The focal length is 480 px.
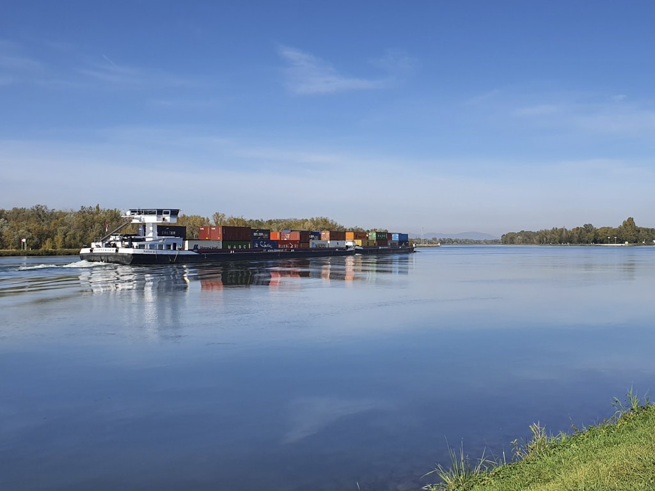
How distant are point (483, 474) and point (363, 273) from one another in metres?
42.6

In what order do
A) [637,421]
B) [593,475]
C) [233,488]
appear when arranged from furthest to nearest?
[637,421] > [233,488] > [593,475]

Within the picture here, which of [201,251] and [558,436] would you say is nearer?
[558,436]

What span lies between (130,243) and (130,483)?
59.1 metres

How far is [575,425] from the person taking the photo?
8266 mm

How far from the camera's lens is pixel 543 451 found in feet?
22.2

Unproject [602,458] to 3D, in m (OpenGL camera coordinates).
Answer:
(3.34, -2.59, -5.85)

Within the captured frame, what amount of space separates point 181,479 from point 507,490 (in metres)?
4.18

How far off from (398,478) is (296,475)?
1.39 metres

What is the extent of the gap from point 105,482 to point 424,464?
173 inches

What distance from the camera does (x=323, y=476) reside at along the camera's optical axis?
260 inches

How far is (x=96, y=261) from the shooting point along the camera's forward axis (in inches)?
2395

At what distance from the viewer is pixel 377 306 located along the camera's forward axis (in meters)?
24.2

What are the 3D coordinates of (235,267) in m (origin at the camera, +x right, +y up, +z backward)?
(-11.11, -2.65, -57.97)

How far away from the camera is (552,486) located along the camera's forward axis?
517 centimetres

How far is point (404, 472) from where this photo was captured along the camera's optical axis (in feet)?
22.0

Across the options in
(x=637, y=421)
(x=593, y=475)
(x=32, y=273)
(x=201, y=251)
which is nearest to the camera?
(x=593, y=475)

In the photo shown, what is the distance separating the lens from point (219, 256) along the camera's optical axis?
70.0m

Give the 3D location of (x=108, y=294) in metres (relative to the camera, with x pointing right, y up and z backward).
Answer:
(-13.23, -2.96, -29.12)

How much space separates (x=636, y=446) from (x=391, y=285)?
30.2 meters

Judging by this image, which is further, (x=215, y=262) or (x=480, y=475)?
(x=215, y=262)

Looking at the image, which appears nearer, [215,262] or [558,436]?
[558,436]

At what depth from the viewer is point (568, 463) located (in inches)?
235
